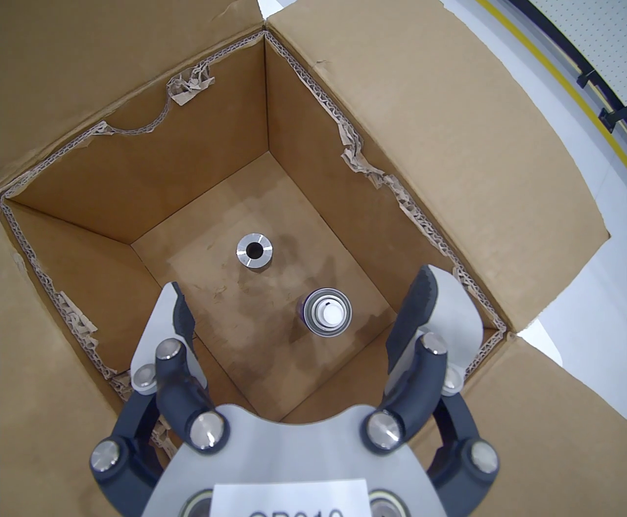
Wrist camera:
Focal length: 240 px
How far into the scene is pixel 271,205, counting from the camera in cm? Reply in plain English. The camera is 31.1 centimetres from pixel 271,205.
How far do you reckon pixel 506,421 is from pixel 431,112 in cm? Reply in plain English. Somewhere around 21.3 centimetres.
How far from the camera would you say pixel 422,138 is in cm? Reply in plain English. It's about 16.5 centimetres away.
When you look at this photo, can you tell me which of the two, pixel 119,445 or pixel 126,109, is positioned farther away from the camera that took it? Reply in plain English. I think pixel 126,109.
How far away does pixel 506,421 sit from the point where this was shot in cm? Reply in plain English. I'd estimate 13.8 centimetres.
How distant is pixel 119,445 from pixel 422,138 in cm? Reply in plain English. 22.3 centimetres or so.
